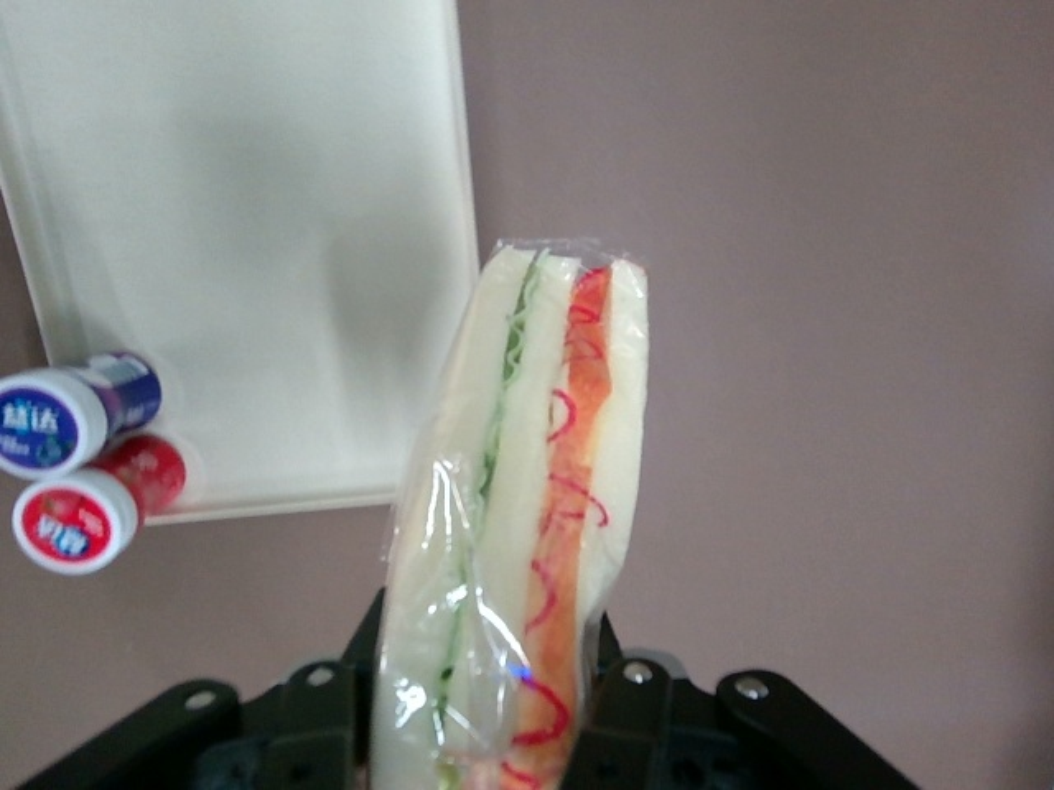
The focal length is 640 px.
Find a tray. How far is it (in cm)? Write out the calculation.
Location: (239, 188)
Edges: (23, 267), (473, 230)
Size in pixels = √((473 - 23)² + (267 - 230)²) = 452 px
Actual size ≈ 27.2 cm
Distance = focal length · actual size / size in pixels = 640 · 27.2 / 452 = 38.5 cm
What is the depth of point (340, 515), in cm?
43.4
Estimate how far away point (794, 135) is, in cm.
39.5
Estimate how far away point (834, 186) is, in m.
0.405
